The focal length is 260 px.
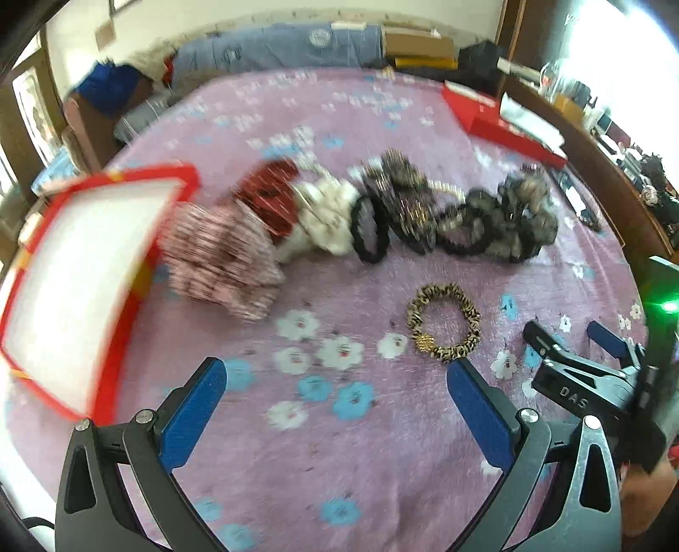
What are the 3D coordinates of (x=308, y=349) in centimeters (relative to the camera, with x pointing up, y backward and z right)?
(-4.2, -16.4, -1.9)

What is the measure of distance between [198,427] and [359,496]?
0.104m

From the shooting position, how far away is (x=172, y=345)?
0.514 ft

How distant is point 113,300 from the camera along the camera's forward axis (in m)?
0.162

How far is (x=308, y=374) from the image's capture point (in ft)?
0.510

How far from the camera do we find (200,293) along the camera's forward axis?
15.0 cm

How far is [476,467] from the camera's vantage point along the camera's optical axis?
4.84 inches

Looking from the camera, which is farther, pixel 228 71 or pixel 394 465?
pixel 228 71

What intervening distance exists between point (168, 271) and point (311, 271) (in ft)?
0.406

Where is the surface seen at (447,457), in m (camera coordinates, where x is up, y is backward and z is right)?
(-0.110, -0.128, 0.070)

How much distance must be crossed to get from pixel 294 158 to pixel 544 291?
0.304 metres

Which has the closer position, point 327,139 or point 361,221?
point 361,221

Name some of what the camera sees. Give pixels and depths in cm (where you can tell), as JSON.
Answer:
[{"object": "leopard scrunchie", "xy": [444, 322], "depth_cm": 17.8}, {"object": "jewelled clip", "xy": [403, 195], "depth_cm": 19.1}, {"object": "plaid scrunchie", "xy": [220, 259], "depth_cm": 14.1}, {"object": "black band", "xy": [369, 232]}, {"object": "red tray", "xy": [105, 348]}]

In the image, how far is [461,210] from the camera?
0.684 ft

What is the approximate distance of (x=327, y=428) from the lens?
5.46 inches

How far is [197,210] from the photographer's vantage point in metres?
0.146

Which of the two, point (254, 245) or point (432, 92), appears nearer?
point (254, 245)

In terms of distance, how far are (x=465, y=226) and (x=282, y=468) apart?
237 mm
